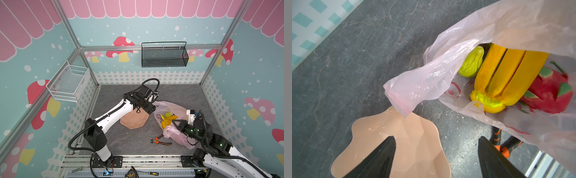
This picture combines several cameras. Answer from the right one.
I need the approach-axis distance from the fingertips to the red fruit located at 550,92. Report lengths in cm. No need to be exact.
12

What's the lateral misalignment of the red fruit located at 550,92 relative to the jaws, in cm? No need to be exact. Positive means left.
-25

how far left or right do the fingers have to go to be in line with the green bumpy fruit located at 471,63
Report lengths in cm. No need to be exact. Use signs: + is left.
-9

